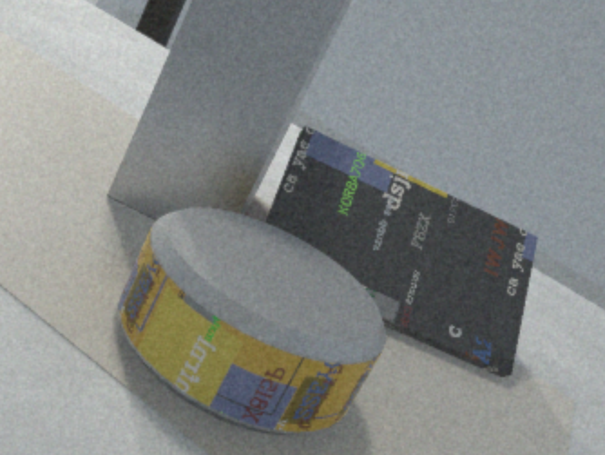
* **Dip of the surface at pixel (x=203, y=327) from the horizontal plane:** 90 deg
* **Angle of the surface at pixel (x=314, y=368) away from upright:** 1 deg
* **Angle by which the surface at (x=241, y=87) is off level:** 90 deg
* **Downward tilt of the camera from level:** 17 deg
